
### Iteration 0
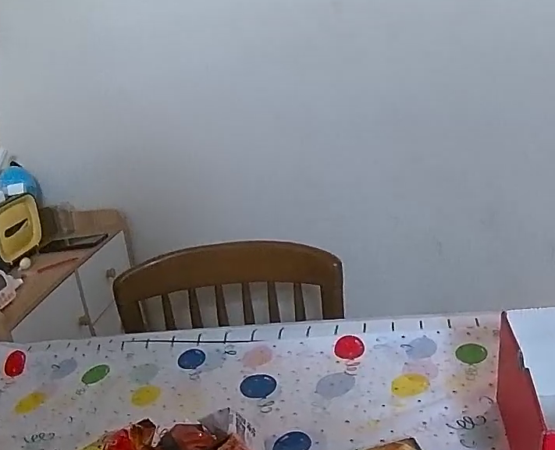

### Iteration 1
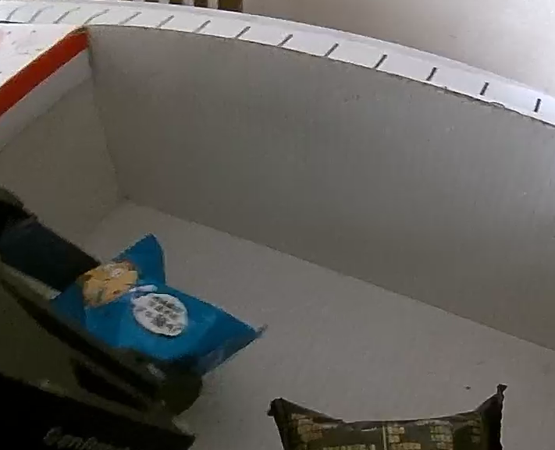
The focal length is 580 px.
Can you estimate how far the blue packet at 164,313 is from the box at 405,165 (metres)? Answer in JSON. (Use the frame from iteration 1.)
{"answer_m": 0.10}

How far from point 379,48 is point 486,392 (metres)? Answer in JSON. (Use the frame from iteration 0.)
{"answer_m": 0.93}

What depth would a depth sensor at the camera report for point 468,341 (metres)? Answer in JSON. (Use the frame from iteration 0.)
{"answer_m": 0.69}

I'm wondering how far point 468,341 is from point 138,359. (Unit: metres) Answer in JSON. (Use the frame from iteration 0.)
{"answer_m": 0.44}

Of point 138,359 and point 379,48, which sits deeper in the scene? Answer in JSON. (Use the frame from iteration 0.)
{"answer": "point 379,48"}

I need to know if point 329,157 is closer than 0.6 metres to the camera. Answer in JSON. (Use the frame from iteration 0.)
{"answer": false}

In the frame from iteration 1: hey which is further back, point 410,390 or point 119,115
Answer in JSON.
{"answer": "point 119,115"}

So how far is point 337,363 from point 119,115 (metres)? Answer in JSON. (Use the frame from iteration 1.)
{"answer_m": 0.15}

